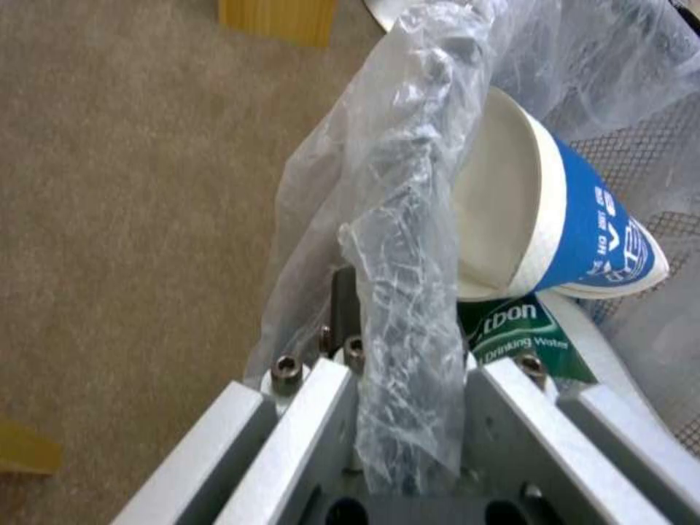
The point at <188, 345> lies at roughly 49 cm from the camera.
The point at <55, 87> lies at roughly 61 cm from the camera.
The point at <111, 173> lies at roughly 56 cm from the camera.
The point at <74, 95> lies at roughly 61 cm from the camera.
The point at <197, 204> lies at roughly 58 cm from the camera.
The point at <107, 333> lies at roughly 47 cm from the camera.
